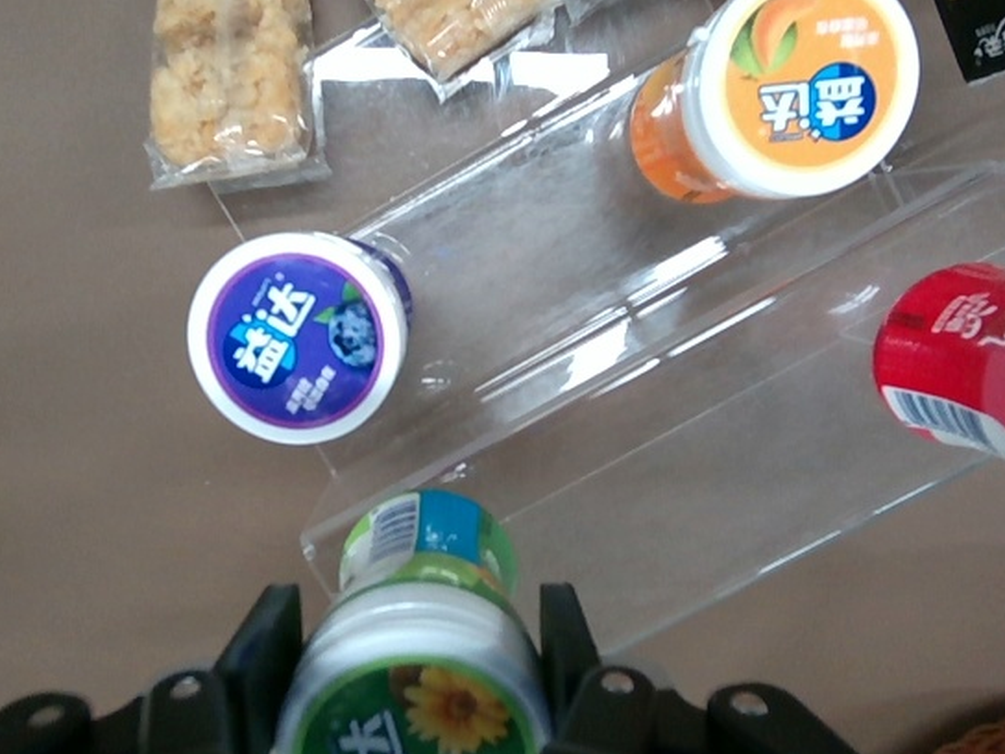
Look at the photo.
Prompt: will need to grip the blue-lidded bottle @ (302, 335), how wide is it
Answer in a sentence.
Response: To grasp the blue-lidded bottle @ (302, 335), the gripper must open about 2.2 inches.

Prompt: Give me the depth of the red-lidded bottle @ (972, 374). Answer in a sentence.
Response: Judging by eye, the red-lidded bottle @ (972, 374) is 6.4 inches from the camera.

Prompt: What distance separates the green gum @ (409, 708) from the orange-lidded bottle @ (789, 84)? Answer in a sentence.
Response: The green gum @ (409, 708) and the orange-lidded bottle @ (789, 84) are 6.5 inches apart.

